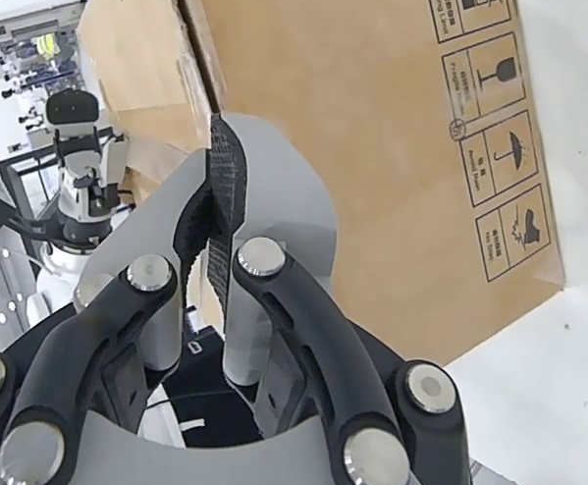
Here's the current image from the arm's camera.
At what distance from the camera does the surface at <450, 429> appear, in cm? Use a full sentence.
The depth of the surface at <450, 429> is 7.8 cm.
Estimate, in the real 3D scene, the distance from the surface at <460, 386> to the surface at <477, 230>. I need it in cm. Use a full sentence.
The distance of the surface at <460, 386> from the surface at <477, 230> is about 21.9 cm.
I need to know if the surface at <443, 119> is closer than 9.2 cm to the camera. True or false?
False.
